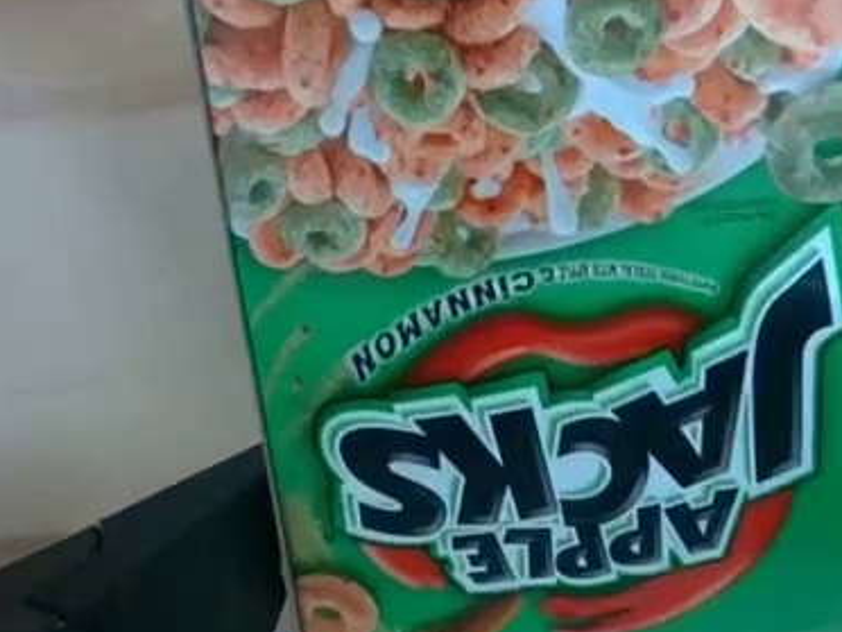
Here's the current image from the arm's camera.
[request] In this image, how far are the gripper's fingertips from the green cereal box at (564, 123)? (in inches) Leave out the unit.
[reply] 2.2
